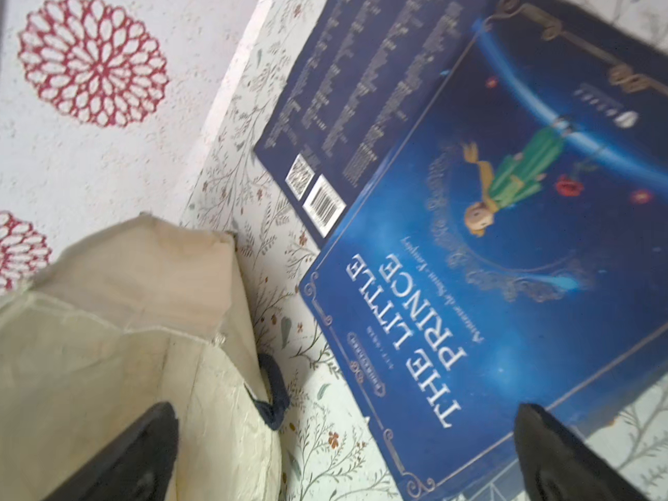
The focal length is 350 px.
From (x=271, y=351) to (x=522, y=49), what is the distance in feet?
1.160

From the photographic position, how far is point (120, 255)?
35.5cm

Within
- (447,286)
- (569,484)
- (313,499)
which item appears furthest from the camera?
(313,499)

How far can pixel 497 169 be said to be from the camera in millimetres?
167

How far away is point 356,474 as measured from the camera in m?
0.305

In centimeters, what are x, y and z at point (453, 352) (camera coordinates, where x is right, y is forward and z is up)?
(6.1, 17.9, -4.8)

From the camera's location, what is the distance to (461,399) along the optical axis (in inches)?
6.89

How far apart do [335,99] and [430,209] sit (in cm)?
11.8

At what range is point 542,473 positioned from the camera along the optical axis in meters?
0.086

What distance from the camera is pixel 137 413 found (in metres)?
0.500

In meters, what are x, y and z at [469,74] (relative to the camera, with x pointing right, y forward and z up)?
(0.074, 0.181, 0.089)

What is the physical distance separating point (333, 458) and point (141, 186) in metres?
0.551

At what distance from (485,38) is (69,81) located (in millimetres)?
562

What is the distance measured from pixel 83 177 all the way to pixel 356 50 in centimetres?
55.3

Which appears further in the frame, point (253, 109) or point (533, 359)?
point (253, 109)

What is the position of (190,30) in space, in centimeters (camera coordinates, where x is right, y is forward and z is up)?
(-21.3, 50.8, 30.6)

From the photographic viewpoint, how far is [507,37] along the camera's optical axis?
6.60 inches

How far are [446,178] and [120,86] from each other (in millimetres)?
543

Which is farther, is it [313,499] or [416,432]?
[313,499]

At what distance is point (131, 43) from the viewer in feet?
1.608

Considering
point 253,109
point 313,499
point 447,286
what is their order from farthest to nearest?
point 253,109
point 313,499
point 447,286

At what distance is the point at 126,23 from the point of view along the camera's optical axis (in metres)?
0.471

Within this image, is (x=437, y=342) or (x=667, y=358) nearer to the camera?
(x=667, y=358)
